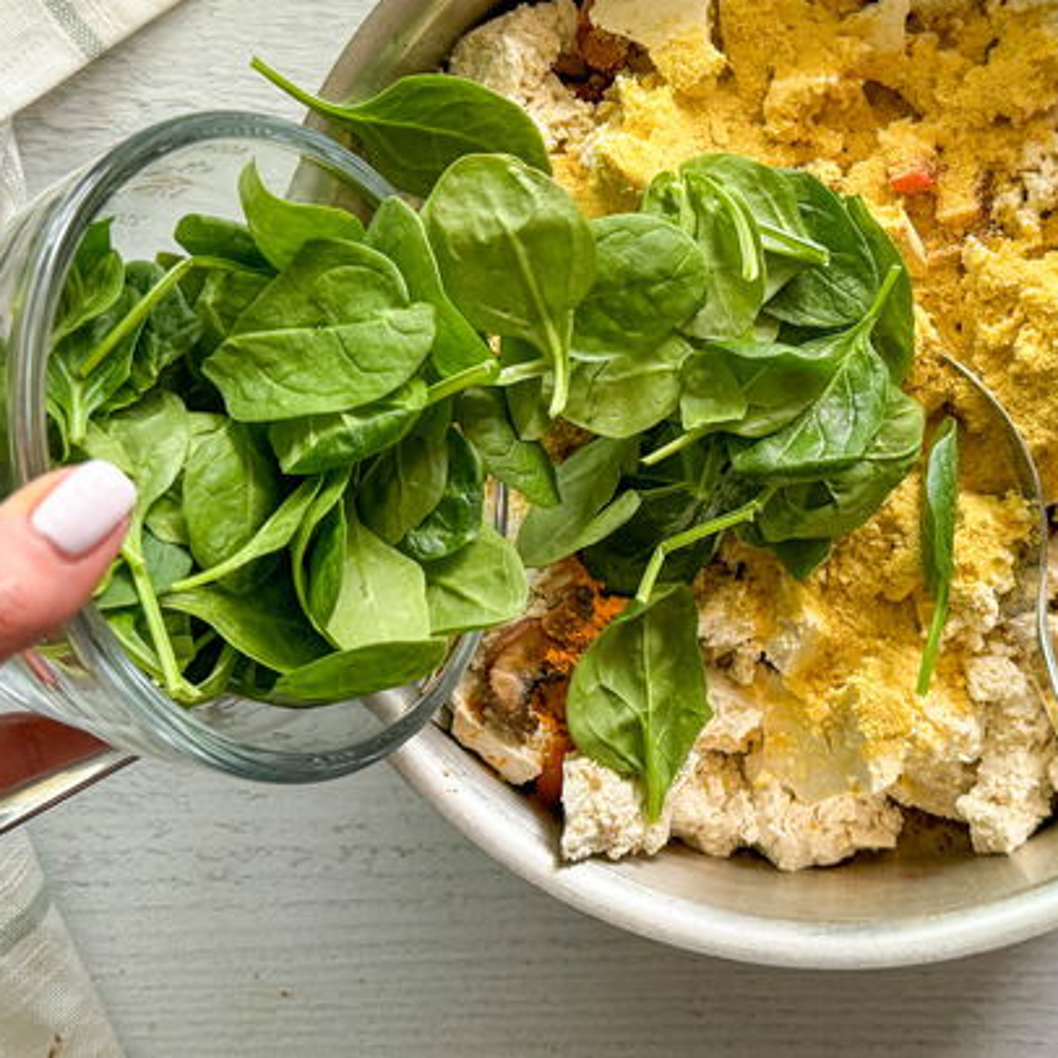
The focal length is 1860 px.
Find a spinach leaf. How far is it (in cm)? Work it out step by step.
Position in the image: (428, 126)
Opposite edges: (256, 71), (543, 142)
Size in pixels = sqrt((543 - 256)^2 + (142 - 71)^2) = 296 px
Real size: about 6.8 cm
Depth = focal length * real size / size in pixels = 1860 * 6.8 / 296 = 42.7 cm
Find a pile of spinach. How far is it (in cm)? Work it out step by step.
Position in the image: (660, 381)
Opposite edges: (441, 79), (921, 684)
Size in pixels = sqrt((921 - 441)^2 + (684 - 79)^2) = 772 px
Real size: about 17.6 cm
Depth = focal length * real size / size in pixels = 1860 * 17.6 / 772 = 42.4 cm
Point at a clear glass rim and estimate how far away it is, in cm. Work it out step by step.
Position in the image: (37, 454)
Opposite edges: (126, 142), (256, 777)
Size in pixels = sqrt((256 - 126)^2 + (777 - 142)^2) = 648 px
Real size: about 12.7 cm
Depth = focal length * real size / size in pixels = 1860 * 12.7 / 648 = 36.5 cm
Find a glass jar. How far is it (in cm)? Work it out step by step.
Position in the image: (3, 441)
Opposite edges: (56, 186), (165, 754)
Size in pixels = sqrt((165 - 56)^2 + (754 - 186)^2) = 578 px
Real size: about 12.0 cm
Depth = focal length * real size / size in pixels = 1860 * 12.0 / 578 = 38.6 cm
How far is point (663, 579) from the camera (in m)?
0.443
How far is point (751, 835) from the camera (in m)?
0.473
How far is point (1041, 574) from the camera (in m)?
0.462
